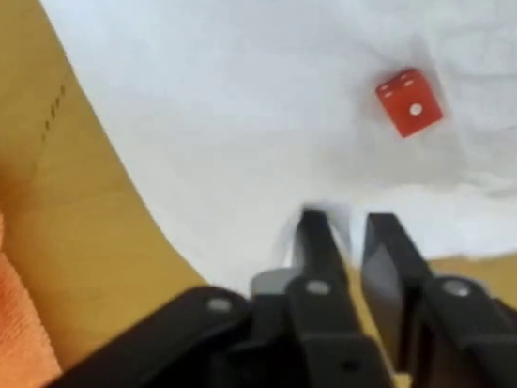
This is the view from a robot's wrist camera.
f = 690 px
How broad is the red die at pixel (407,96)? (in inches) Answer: About 0.6 inches.
